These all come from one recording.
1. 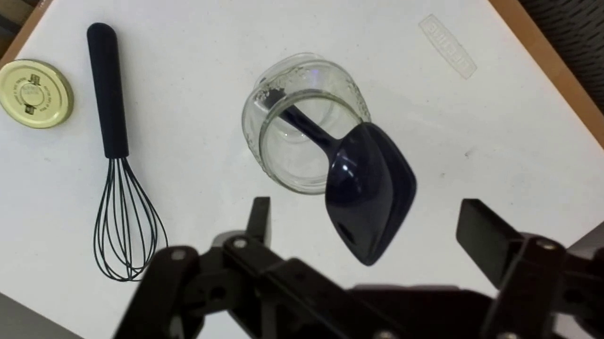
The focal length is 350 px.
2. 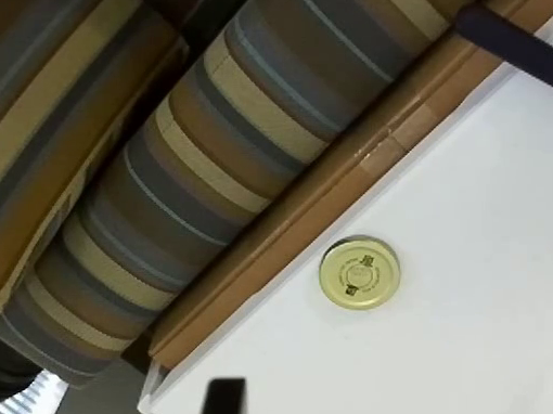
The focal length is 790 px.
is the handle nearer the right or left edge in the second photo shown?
Right
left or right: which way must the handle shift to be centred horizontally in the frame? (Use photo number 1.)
Right
